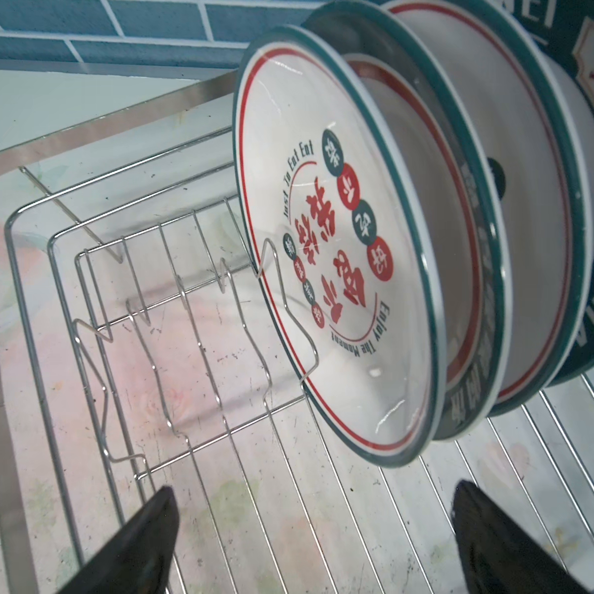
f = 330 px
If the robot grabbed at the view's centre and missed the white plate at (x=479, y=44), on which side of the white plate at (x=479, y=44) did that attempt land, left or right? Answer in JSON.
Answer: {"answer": "left"}
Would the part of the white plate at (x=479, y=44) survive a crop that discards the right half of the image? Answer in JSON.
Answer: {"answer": "no"}
